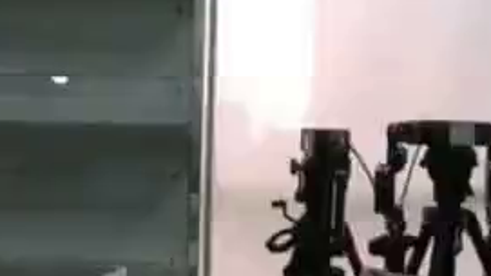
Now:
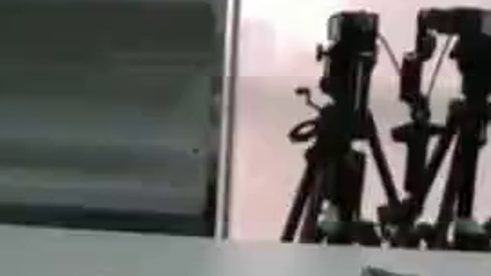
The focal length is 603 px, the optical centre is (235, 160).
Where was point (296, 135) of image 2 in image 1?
[273, 245]
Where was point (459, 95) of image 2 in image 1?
[432, 202]
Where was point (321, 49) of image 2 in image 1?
[295, 163]
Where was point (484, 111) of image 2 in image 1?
[458, 219]
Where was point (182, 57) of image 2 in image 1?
[157, 170]
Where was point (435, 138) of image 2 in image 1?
[411, 250]
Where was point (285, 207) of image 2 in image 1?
out of view
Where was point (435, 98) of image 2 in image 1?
[409, 207]
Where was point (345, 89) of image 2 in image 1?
[320, 207]
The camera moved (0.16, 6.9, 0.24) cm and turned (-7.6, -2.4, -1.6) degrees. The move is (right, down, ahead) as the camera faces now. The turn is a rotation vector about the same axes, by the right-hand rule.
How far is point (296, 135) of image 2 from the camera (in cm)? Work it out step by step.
In image 1: (273, 245)
Lens distortion: small
Without the rotation = (273, 245) rotated by (7.6, 2.4, 1.6) degrees = (297, 166)
Disparity in y = 166 - 135 = 31 px
Pixels from centre = 166 - 160 = 6 px
Depth = (focal length * move down - pixels from centre * move ahead) / disparity = (603 * 6.9 - 6 * 0.24) / 31 = (4160.7 - 1.44) / 31 = 4159.26 / 31 = 134.2 cm
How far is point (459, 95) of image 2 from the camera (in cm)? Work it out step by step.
In image 1: (432, 202)
Lens distortion: small
Without the rotation = (432, 202) rotated by (7.6, 2.4, 1.6) degrees = (460, 128)
Disparity in y = 128 - 95 = 33 px
Pixels from centre = 128 - 160 = -32 px
Depth = (focal length * move down - pixels from centre * move ahead) / disparity = (603 * 6.9 - (-32) * 0.24) / 33 = (4160.7 - (-7.68)) / 33 = 4168.38 / 33 = 126.3 cm
